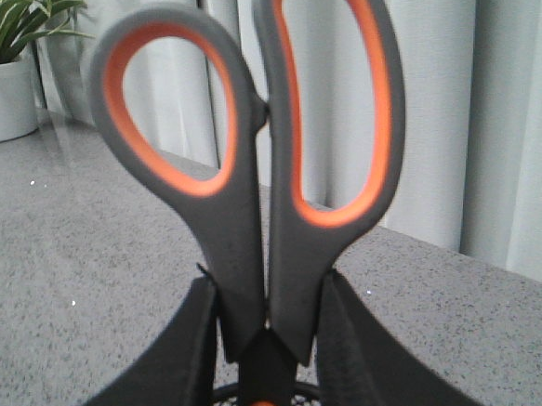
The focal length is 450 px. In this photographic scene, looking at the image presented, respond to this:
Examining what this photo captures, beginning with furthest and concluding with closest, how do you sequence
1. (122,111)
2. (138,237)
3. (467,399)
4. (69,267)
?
(138,237), (69,267), (122,111), (467,399)

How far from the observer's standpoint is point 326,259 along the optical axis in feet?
0.393

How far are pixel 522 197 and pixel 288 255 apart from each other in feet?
1.052

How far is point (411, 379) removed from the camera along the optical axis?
7.0cm

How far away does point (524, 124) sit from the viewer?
1.173ft

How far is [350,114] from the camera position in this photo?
0.495 metres

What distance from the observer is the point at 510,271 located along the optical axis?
397 mm

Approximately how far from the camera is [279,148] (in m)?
0.120

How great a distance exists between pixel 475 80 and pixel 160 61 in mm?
444

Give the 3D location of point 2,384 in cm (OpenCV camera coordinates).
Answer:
(-17.3, 11.7, 30.0)

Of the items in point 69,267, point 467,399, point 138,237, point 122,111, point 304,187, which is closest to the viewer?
point 467,399

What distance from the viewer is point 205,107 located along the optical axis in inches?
24.47

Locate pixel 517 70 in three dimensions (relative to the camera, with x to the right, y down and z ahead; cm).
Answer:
(19.4, -10.5, 35.9)

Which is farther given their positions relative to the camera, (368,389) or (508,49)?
(508,49)

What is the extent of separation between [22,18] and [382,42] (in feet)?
2.603

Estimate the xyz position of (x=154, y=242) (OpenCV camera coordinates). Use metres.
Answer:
(-0.118, 0.039, 0.463)

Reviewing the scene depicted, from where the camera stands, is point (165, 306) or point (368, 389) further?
point (165, 306)

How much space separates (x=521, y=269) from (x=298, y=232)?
350 millimetres

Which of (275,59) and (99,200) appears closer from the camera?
(275,59)

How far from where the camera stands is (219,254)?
121 mm

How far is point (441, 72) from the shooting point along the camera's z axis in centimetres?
38.0

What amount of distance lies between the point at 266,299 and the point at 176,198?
37mm

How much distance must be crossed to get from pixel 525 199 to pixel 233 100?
333 mm
